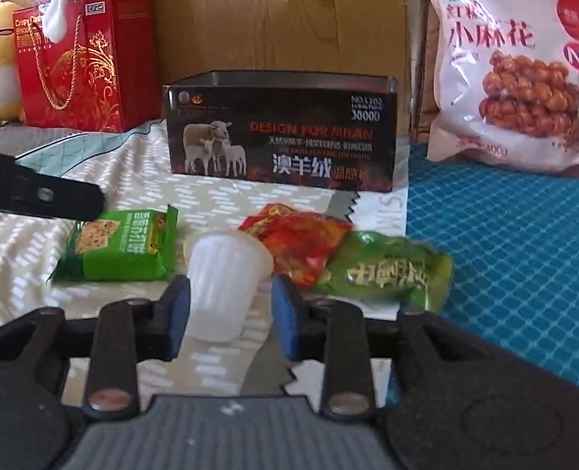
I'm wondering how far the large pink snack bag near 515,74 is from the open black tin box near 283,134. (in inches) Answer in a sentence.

It's about 9.4 inches.

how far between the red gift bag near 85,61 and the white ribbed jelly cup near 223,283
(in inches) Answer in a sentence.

It's about 17.4 inches.

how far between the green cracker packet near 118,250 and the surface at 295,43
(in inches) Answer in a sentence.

It's about 15.3 inches.

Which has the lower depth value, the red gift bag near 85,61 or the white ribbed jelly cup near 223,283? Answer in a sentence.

I'd say the white ribbed jelly cup.

